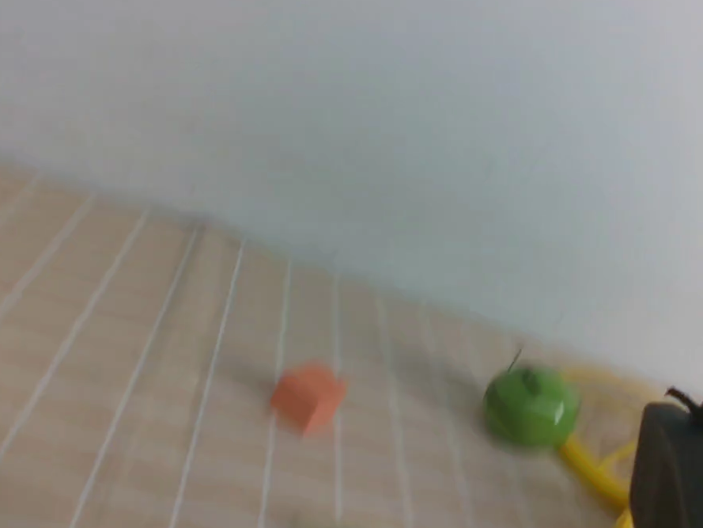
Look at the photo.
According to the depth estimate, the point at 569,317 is 30.1 inches from the camera.
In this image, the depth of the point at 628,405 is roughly 27.8 inches.
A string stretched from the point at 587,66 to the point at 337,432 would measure 15.4 inches.
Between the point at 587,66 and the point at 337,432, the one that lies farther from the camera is the point at 587,66.
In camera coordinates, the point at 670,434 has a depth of 3.9 inches.
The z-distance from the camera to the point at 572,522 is 21.9 inches.
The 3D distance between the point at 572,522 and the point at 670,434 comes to 20.0 inches.
